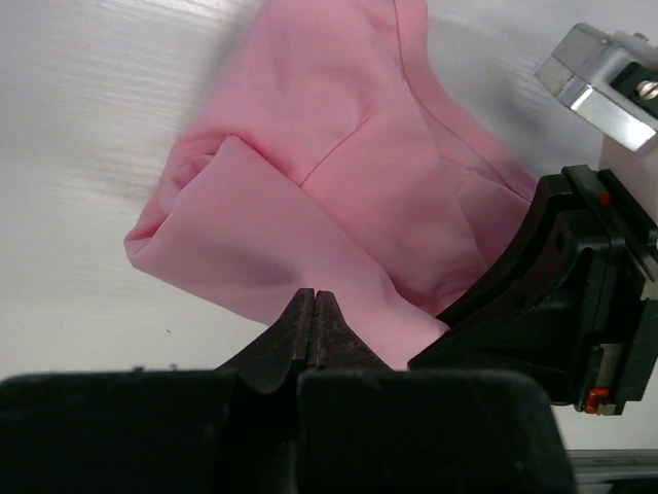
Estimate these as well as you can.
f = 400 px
Looking through the camera, the point at (70, 60) is about 171 millimeters away.
The point at (509, 29) and the pink cloth at pixel (308, 174) sit about 128 millimeters from each other.
In camera coordinates, the pink cloth at pixel (308, 174) has a depth of 206 millimeters.
From where the picture was taken, the point at (634, 279) is about 144 millimeters away.
Of the point at (149, 314) and the point at (141, 141), the one with the larger depth is the point at (149, 314).
In camera coordinates, the point at (447, 188) has a depth of 224 millimeters.
In camera coordinates, the point at (41, 297) has a depth of 215 millimeters.
The camera is separated from the point at (509, 29) by 205 millimeters.
